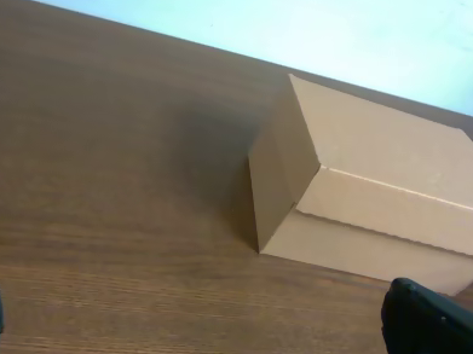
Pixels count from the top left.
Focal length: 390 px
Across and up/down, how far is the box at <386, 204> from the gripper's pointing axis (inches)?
Go 5.4 in right and 3.2 in down.
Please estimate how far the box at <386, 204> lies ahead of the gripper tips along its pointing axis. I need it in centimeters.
Close to 16.8 cm.
